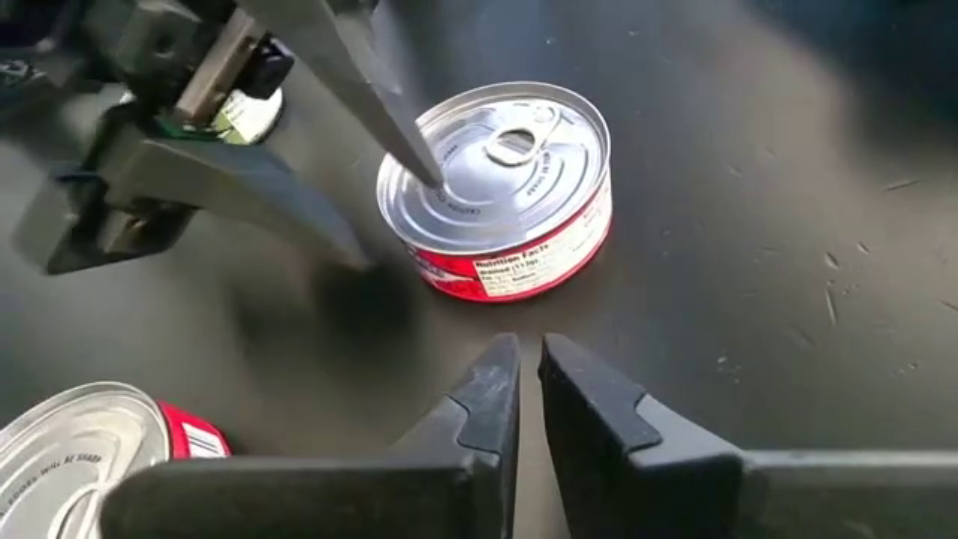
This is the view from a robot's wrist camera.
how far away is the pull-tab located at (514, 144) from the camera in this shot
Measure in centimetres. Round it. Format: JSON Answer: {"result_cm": 17}
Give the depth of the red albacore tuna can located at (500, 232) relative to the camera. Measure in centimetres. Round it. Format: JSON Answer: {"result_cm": 15}
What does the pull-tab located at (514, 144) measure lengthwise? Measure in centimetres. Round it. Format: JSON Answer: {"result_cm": 3}
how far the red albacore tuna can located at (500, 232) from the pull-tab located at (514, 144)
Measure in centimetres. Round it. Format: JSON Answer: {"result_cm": 4}
